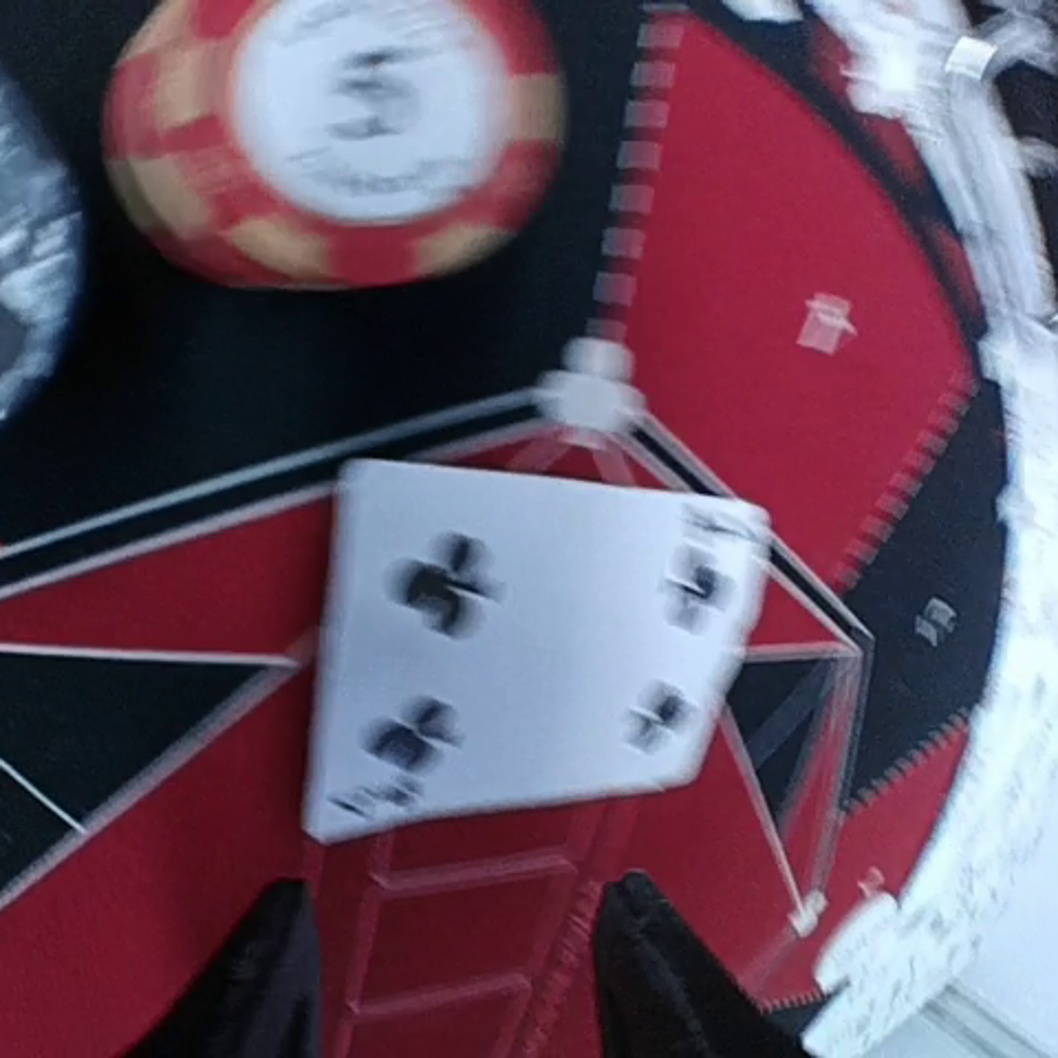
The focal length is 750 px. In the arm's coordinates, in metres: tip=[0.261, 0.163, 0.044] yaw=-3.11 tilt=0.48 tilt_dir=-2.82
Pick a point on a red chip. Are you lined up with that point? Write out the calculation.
Red chip: at (298, 142)
Spot straight below the gripper: (376, 796)
Offset right in the image ≈ -0.012 m
Offset up in the image ≈ 0.092 m
Image right, in the arm's axes = (cos(yaw), sin(yaw)) = (cos(-3.11), sin(-3.11)) = (-1.000, -0.032)
Image up, in the arm's axes = (-sin(yaw), cos(yaw)) = (0.032, -1.000)
Move = offset right × image right + offset up × image up = -0.012 × (-1.000, -0.032) + 0.092 × (0.032, -1.000) = (0.015, -0.092) m
New position = tip + move = (0.261, 0.163) + (0.015, -0.092) = (0.276, 0.071) m
Distance to move = √(0.015² + (-0.092)²) = 0.093 m
Lined up (within 0.02 m)? 0.093 ≥ 0.02, so no
